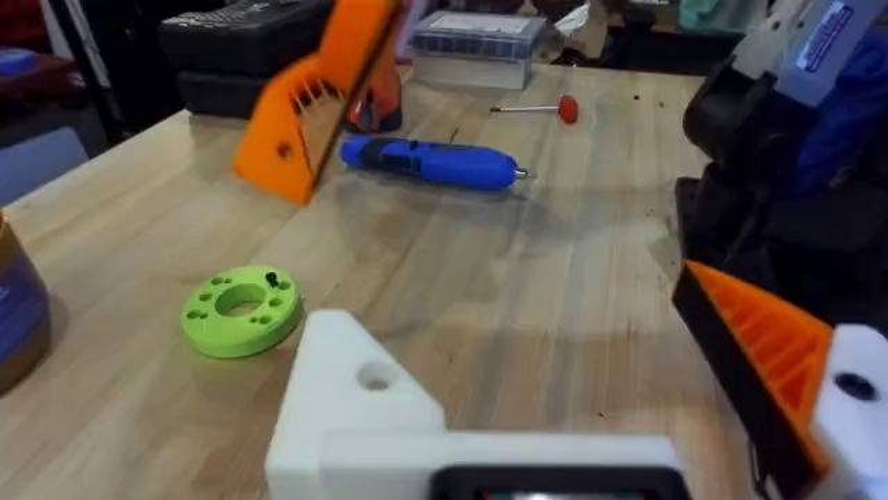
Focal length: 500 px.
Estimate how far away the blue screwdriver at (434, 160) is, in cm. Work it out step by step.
Physical size: about 4.2 cm
Edges: (432, 181), (437, 143)
Size in pixels = sqrt((437 - 432)^2 + (181 - 143)^2) = 38 px
Depth = focal length * physical size / size in pixels = 500 * 4.2 / 38 = 55.3 cm
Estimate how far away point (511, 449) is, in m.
0.100
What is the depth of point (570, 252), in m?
0.472
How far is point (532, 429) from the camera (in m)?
0.324
